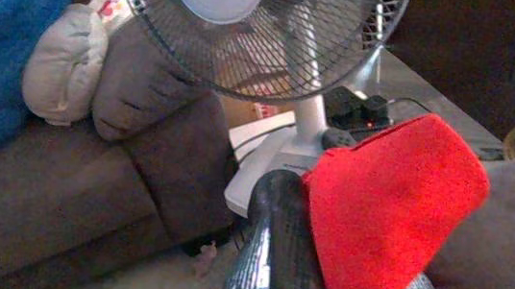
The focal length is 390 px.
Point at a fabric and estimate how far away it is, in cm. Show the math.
Pixel: (66, 60)
Endpoints: (48, 122), (82, 5)
Span in pixels = sqrt((82 - 48)^2 + (122 - 5)^2) = 122 px
Real span ≈ 26.8 cm
Distance = focal length * real span / span in pixels = 390 * 26.8 / 122 = 85.7 cm
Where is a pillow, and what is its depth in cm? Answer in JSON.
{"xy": [496, 275], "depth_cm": 27.0}
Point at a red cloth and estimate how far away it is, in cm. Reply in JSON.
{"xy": [388, 198], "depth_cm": 6.3}
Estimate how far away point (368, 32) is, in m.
0.40
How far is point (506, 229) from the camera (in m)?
0.29
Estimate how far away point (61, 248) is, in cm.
86.0
